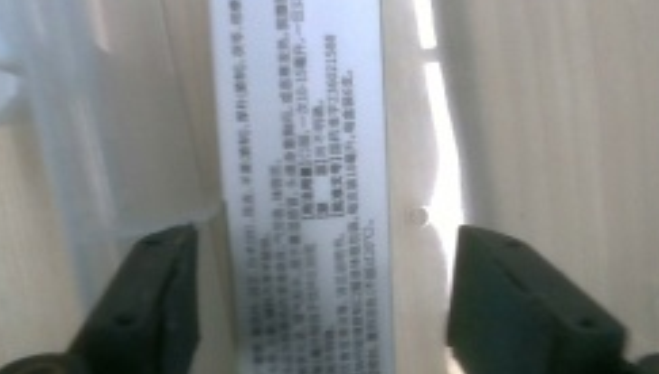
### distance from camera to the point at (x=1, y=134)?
Depth: 0.190 metres.

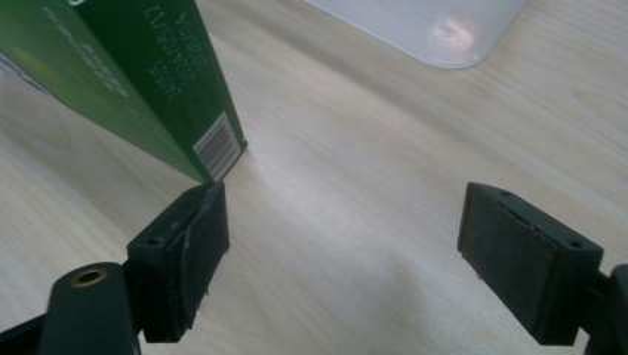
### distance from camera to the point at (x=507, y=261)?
Depth: 0.077 metres.

